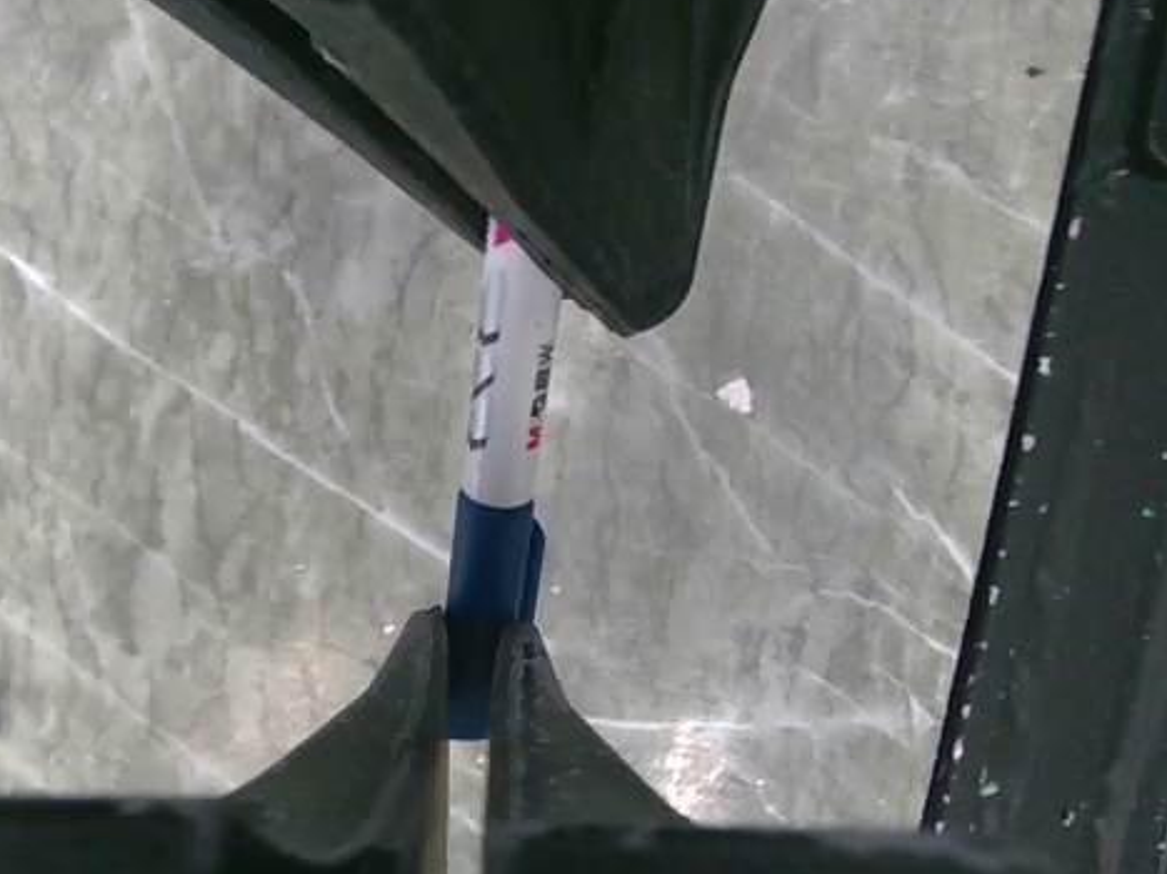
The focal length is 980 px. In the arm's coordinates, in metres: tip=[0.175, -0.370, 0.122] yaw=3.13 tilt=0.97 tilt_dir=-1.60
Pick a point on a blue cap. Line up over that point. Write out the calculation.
Blue cap: at (493, 545)
Spot straight below the gripper: (497, 628)
Error right in the picture ~ 0.001 m
Error up in the picture ~ 0.013 m
Picture right, in the arm's axes = (cos(yaw), sin(yaw)) = (cos(3.13), sin(3.13)) = (-1.000, 0.012)
Picture up, in the arm's axes = (-sin(yaw), cos(yaw)) = (-0.012, -1.000)
Move = error right * picture right + error up * picture up = 0.001 * (-1.000, 0.012) + 0.013 * (-0.012, -1.000) = (-0.001, -0.013) m
New position = tip + move = (0.175, -0.370) + (-0.001, -0.013) = (0.174, -0.383) m
Length of the move = sqrt((-0.001)**2 + (-0.013)**2) = 0.013 m
Lined up before moving (within 0.02 m)? 0.013 < 0.02, so yes
